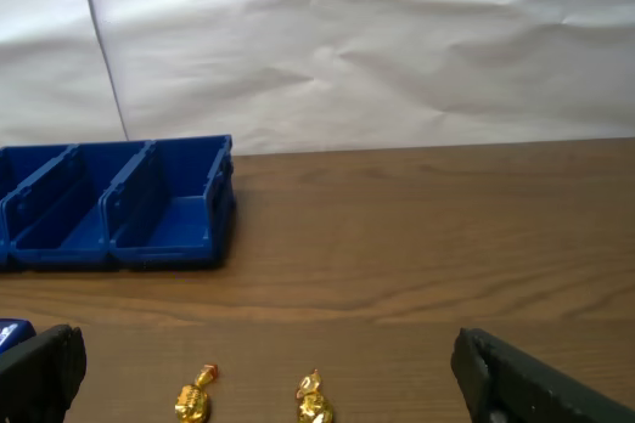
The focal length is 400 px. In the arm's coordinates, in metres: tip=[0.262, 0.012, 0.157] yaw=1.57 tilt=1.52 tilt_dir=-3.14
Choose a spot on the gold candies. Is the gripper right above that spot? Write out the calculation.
Gold candies: at (194, 402)
Going straight down, the gripper lands: below the image
Offset right in the image ≈ -0.066 m
Offset up in the image ≈ 0.085 m
Image right, in the arm's axes = (cos(yaw), sin(yaw)) = (cos(1.57), sin(1.57)) = (0.001, 1.000)
Image up, in the arm's axes = (-sin(yaw), cos(yaw)) = (-1.000, 0.001)
Move = offset right · image right + offset up · image up = -0.066 · (0.001, 1.000) + 0.085 · (-1.000, 0.001) = (-0.085, -0.066) m
Goal = tip + move = (0.262, 0.012) + (-0.085, -0.066) = (0.177, -0.054) m
Distance to move = √((-0.085)² + (-0.066)²) = 0.108 m
Lined up (within 0.02 m)? 0.108 ≥ 0.02, so no
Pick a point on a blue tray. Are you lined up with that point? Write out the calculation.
Blue tray: at (168, 227)
Going straight down, the gripper lands: below the image
Offset right in the image ≈ -0.138 m
Offset up in the image ≈ 0.303 m
Image right, in the arm's axes = (cos(yaw), sin(yaw)) = (cos(1.57), sin(1.57)) = (0.001, 1.000)
Image up, in the arm's axes = (-sin(yaw), cos(yaw)) = (-1.000, 0.001)
Move = offset right · image right + offset up · image up = -0.138 · (0.001, 1.000) + 0.303 · (-1.000, 0.001) = (-0.303, -0.138) m
Goal = tip + move = (0.262, 0.012) + (-0.303, -0.138) = (-0.041, -0.126) m
Distance to move = √((-0.303)² + (-0.138)²) = 0.333 m
Lined up (within 0.02 m)? 0.333 ≥ 0.02, so no
